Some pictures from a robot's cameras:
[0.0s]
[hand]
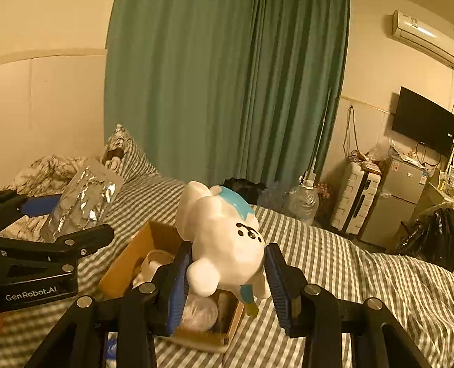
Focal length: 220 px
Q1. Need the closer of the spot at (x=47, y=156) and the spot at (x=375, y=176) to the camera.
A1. The spot at (x=47, y=156)

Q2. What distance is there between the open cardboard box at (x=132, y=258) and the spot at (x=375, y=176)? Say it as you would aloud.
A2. One hundred sixty-nine centimetres

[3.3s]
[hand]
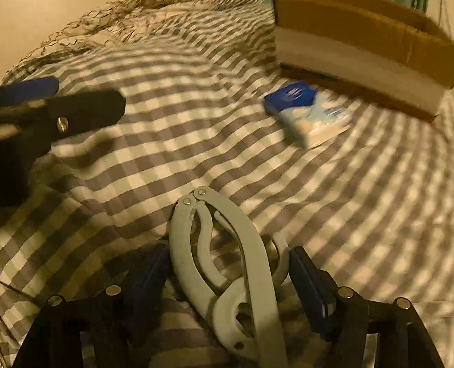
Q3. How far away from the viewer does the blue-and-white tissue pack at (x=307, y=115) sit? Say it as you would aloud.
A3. Seventeen centimetres

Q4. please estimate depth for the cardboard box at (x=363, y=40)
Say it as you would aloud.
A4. Fifteen centimetres

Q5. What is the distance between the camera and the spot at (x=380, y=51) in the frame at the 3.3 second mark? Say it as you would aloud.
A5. Fourteen centimetres

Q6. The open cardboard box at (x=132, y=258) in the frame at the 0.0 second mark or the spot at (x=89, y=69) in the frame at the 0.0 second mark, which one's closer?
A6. The open cardboard box at (x=132, y=258) in the frame at the 0.0 second mark

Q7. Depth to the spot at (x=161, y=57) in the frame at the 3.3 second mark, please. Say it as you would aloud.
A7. Eighteen centimetres

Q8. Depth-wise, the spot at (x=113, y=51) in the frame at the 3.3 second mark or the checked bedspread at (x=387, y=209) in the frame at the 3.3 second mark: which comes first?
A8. The checked bedspread at (x=387, y=209) in the frame at the 3.3 second mark

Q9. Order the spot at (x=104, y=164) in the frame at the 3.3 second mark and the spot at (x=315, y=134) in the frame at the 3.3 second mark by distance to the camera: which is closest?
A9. The spot at (x=104, y=164) in the frame at the 3.3 second mark

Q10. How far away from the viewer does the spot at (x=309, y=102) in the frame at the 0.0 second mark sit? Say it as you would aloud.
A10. One hundred ninety-two centimetres

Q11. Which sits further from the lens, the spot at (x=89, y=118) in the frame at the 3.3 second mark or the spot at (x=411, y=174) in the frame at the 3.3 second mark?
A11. The spot at (x=411, y=174) in the frame at the 3.3 second mark

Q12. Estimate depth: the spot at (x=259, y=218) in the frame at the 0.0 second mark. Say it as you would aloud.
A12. Sixty-two centimetres

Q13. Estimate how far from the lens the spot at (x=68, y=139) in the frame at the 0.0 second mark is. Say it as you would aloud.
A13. Sixty-four centimetres

